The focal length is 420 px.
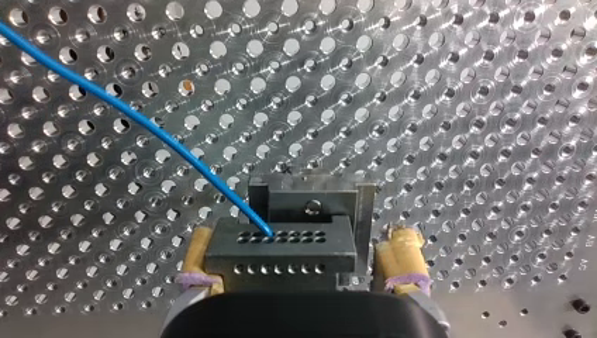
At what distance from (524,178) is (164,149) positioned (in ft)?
0.774

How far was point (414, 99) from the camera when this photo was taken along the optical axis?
258 mm

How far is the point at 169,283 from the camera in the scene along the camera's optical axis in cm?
29.4

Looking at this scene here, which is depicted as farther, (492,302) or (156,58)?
(492,302)

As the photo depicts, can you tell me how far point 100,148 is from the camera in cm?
25.7

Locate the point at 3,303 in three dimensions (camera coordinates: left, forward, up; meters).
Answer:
(0.203, 0.289, -0.084)

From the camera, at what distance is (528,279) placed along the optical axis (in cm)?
31.8

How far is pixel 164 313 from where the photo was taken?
303 mm

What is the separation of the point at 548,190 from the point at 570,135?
0.039m

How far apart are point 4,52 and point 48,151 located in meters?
0.058

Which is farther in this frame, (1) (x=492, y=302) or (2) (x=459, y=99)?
(1) (x=492, y=302)

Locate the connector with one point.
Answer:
(282, 245)

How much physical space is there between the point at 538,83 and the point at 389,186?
10.9 centimetres

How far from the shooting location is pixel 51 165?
0.256 m

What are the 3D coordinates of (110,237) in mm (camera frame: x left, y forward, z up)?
(123, 276, -37)

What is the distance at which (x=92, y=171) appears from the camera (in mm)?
260

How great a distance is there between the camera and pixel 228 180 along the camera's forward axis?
274 mm

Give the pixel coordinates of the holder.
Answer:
(363, 207)
